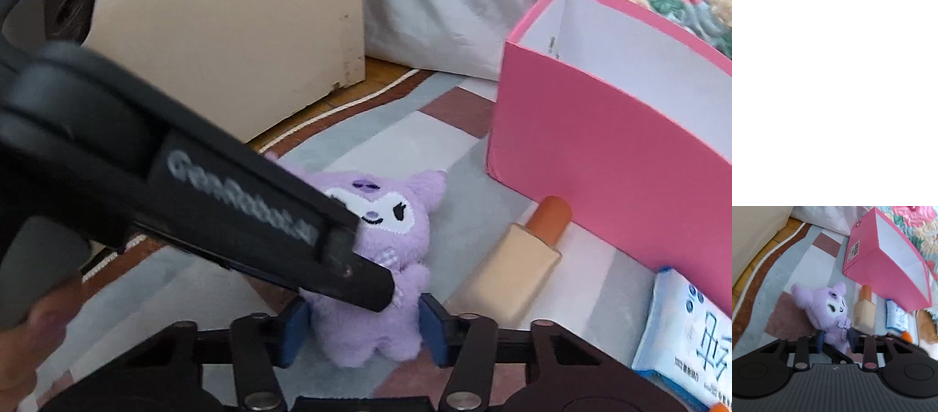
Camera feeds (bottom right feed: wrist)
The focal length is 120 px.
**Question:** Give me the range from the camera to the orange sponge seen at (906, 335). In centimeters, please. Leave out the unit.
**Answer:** 28.4

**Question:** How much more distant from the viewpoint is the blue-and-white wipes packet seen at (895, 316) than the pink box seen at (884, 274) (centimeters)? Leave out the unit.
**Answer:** 6.6

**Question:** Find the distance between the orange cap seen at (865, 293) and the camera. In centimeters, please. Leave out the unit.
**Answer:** 23.8

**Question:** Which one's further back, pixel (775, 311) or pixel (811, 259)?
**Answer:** pixel (811, 259)

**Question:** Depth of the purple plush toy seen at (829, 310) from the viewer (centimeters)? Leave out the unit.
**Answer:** 13.9

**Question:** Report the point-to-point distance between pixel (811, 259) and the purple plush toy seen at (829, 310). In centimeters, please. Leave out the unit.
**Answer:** 13.2

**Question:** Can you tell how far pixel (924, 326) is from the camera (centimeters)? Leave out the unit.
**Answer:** 50.6

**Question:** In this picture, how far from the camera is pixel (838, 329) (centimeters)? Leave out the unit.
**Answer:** 14.2

